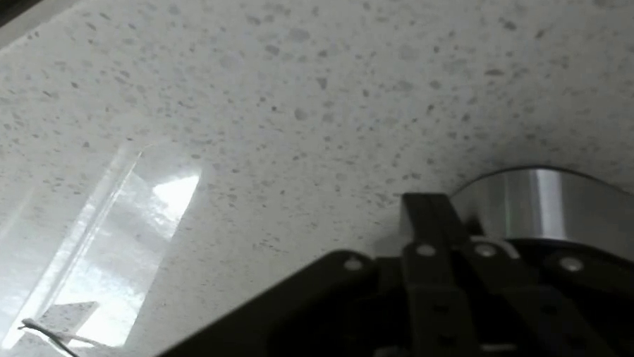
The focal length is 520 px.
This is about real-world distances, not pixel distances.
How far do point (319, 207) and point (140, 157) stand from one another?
0.08 metres

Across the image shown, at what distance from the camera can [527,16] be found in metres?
0.14

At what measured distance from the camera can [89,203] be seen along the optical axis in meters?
0.27

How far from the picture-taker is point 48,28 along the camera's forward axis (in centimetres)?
17.6

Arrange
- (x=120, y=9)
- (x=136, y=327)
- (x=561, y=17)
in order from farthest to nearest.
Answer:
(x=136, y=327)
(x=120, y=9)
(x=561, y=17)

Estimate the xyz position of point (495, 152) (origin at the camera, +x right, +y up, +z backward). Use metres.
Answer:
(0.062, 0.009, -0.178)

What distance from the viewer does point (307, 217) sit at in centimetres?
23.6

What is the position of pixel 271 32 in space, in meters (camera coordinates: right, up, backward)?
(-0.014, 0.044, -0.157)

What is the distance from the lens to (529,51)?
143mm

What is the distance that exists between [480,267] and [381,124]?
72mm

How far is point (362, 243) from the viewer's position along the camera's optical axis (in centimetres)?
24.5

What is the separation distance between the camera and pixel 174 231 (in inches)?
10.78

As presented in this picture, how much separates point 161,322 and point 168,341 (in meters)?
0.04

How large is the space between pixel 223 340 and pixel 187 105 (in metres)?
0.12

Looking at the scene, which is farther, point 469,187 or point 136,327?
point 136,327

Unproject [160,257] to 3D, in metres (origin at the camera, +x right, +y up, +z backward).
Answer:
(-0.091, -0.046, -0.305)

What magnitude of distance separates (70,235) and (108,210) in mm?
52

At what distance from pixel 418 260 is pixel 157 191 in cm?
15.9

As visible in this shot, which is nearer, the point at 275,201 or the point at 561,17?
the point at 561,17

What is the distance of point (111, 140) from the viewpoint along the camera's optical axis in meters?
0.22

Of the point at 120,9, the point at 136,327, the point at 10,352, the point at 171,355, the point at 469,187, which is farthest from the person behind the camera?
the point at 10,352

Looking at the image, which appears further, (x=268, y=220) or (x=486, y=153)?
(x=268, y=220)

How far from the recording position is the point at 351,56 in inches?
6.22
